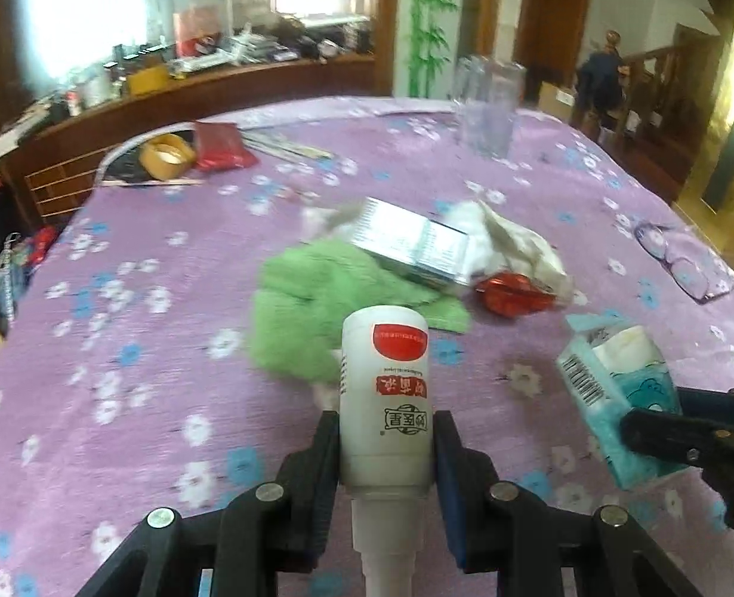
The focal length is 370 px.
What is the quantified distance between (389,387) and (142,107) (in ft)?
3.067

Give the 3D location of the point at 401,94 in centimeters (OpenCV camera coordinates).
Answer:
(9.2, -60.0, 95.1)

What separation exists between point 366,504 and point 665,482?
0.724 ft

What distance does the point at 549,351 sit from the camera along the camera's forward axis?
246 millimetres

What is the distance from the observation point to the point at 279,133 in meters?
0.557

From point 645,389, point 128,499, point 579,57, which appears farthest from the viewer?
point 579,57

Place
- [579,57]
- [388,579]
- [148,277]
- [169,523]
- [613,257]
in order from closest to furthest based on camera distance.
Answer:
[169,523] → [388,579] → [148,277] → [613,257] → [579,57]

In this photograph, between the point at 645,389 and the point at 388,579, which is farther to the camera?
the point at 645,389

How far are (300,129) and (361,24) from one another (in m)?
0.442

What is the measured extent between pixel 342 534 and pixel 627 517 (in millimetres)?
146

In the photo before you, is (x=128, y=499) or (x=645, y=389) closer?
(x=645, y=389)

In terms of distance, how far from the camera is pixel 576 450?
189mm

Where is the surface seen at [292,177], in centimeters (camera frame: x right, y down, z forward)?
(-9.3, -15.1, 43.1)

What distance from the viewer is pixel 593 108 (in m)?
2.279

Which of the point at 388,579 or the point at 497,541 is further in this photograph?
the point at 388,579

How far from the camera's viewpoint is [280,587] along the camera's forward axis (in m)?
0.138

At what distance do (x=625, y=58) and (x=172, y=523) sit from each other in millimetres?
3346

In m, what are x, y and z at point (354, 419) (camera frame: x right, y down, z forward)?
(-0.004, 0.035, 0.104)

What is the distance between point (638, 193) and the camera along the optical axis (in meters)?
0.459

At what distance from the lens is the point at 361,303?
20.3 centimetres

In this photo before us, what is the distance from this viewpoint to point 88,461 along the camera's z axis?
0.174 m

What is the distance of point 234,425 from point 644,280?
0.406 m

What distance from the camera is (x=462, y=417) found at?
0.690 feet
